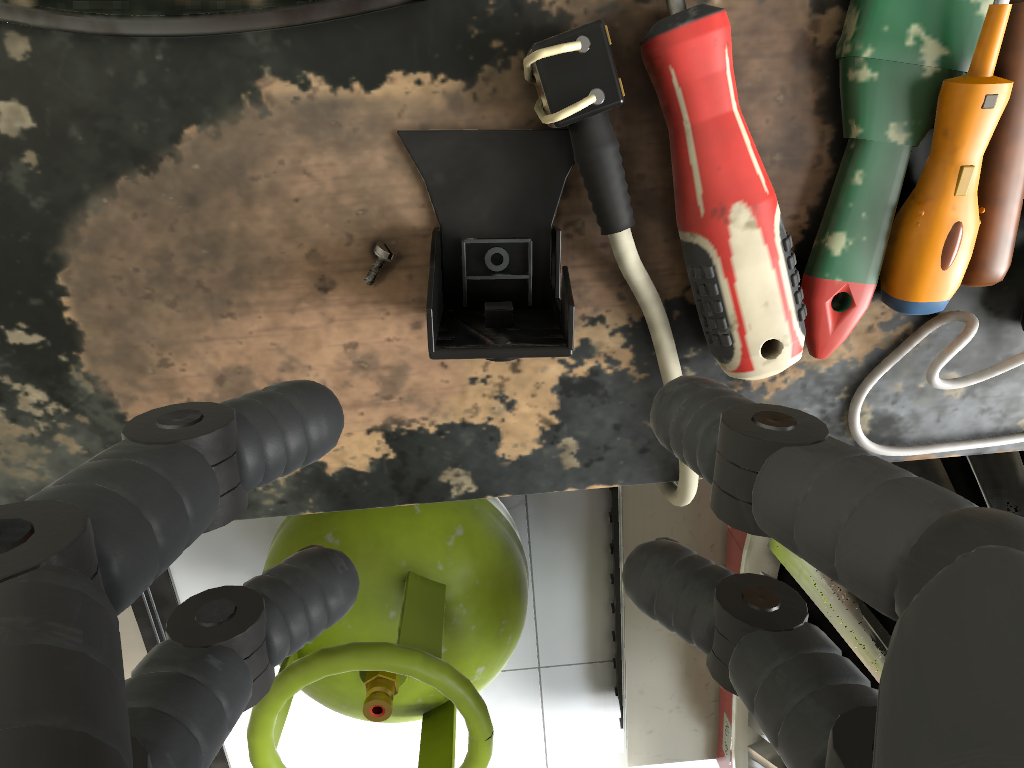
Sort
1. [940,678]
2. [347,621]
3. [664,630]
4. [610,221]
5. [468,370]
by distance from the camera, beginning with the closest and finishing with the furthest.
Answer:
[940,678], [610,221], [468,370], [347,621], [664,630]

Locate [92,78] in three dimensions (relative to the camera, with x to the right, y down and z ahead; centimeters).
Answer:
(-12.7, -9.2, 20.1)

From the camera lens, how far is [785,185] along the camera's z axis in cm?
22.2

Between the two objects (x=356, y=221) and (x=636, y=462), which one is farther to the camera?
(x=636, y=462)

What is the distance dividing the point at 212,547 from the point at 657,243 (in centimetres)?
69.8

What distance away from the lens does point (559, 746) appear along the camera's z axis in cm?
88.8

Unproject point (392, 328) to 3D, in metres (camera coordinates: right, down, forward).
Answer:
(-0.042, -0.019, 0.233)

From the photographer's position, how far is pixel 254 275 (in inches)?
8.83

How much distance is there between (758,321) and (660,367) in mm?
38

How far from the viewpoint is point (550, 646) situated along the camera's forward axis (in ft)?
2.72

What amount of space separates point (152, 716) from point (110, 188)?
178 millimetres

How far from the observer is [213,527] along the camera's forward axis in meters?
0.10

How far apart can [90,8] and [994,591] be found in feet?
0.77

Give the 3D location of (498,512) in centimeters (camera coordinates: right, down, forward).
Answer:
(-1.2, 11.8, 61.1)

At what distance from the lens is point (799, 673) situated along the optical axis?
0.10 metres

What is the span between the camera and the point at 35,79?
20.1 centimetres

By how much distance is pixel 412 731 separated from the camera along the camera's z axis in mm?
867

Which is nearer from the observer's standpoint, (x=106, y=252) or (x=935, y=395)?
(x=106, y=252)

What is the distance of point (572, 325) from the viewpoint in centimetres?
18.6

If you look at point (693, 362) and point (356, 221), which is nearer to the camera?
point (356, 221)

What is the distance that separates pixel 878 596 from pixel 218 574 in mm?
812

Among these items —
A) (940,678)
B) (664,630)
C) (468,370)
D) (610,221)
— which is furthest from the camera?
(664,630)

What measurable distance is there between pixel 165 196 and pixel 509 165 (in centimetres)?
11.1
